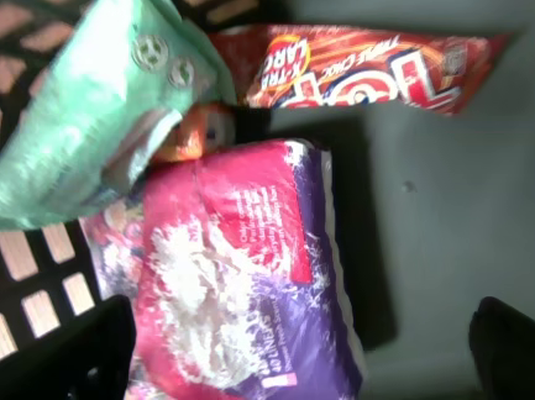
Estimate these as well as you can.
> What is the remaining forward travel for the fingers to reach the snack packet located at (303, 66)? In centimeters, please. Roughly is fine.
The remaining forward travel before the fingers are even with the snack packet located at (303, 66) is 12 centimeters.
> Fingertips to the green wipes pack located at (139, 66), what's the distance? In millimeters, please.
Distance from the claw tips to the green wipes pack located at (139, 66) is estimated at 113 millimeters.
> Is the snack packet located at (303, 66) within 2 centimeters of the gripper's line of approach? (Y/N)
N
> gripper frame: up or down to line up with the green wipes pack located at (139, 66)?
To aim directly at the green wipes pack located at (139, 66), the end effector must shift, in its own frame, up.
